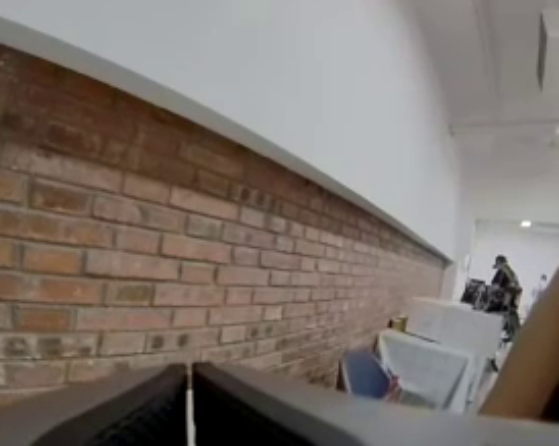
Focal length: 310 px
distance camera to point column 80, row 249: 49.5 centimetres
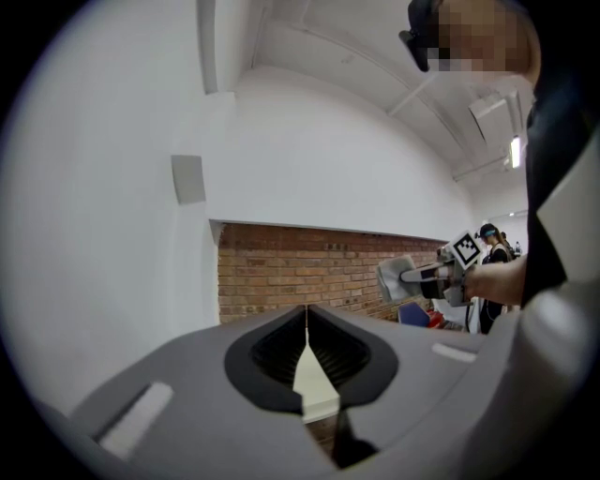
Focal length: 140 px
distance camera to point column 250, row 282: 80.7 centimetres
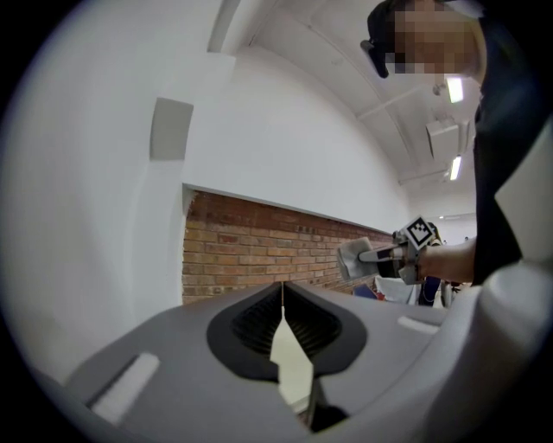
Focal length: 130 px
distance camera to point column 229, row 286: 66.9 centimetres
